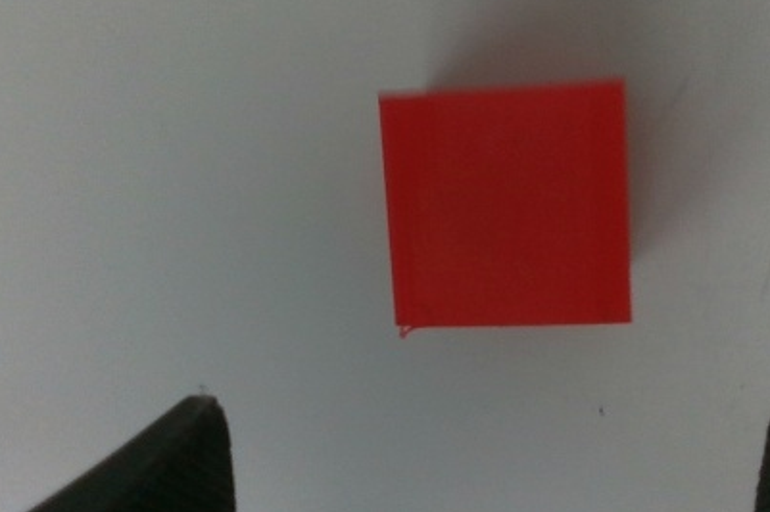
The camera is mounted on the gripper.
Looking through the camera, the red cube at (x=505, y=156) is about 17.4 cm away.
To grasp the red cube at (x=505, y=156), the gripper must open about 4.9 cm.
